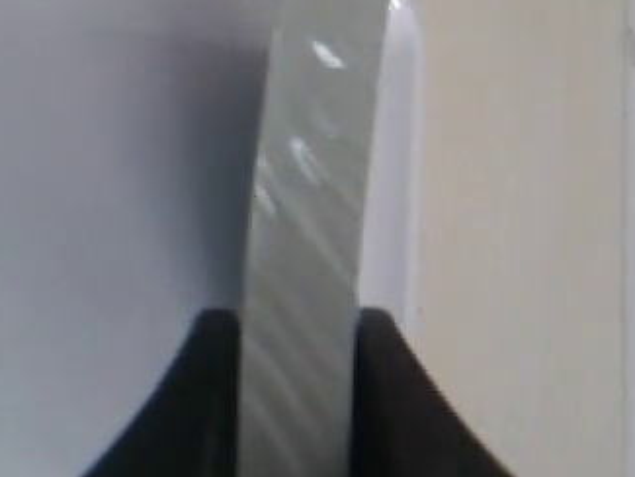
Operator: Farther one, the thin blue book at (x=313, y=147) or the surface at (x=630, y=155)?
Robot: The surface at (x=630, y=155) lies farther out.
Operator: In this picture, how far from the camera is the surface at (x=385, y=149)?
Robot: About 0.340 m.
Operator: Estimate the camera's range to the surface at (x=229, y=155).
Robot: Maybe 0.289 m.
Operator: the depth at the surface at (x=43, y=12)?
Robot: About 0.237 m.
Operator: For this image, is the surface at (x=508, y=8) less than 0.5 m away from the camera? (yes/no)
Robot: Yes.
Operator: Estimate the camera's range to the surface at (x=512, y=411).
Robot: About 0.425 m from the camera.
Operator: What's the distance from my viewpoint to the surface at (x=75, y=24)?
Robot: Depth: 0.244 m.
